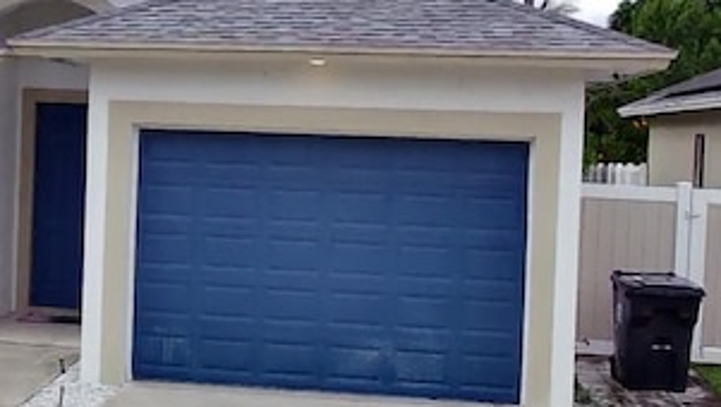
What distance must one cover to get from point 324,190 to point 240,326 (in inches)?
53.7

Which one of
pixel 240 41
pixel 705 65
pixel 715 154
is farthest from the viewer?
pixel 705 65

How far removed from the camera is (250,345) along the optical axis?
10.4 metres

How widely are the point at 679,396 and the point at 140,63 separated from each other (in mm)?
5443

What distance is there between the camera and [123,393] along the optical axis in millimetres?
9861

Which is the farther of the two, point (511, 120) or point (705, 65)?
point (705, 65)

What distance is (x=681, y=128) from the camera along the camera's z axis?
23.0m

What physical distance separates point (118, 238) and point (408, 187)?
2.46 m

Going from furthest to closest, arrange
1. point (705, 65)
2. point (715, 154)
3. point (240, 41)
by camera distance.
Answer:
point (705, 65), point (715, 154), point (240, 41)

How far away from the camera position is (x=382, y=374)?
10.3m

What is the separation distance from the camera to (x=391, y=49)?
31.1 ft

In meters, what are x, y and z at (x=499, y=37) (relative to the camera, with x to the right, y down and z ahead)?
(1.07, -1.30, 9.67)

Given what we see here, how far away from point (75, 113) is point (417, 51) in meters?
5.11

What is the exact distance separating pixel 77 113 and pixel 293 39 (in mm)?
4400

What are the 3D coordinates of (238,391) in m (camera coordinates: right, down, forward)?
(-1.02, 1.57, 10.21)

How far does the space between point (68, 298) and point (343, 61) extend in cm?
534

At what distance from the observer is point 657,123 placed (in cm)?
2490

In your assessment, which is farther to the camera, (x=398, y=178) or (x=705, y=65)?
(x=705, y=65)

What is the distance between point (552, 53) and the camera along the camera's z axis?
9.41m

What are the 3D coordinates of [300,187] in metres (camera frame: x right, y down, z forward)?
(-0.51, -0.13, 10.30)

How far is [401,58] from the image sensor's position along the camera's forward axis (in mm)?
9528

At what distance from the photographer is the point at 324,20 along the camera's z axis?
9991mm

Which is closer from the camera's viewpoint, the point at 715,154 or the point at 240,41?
the point at 240,41
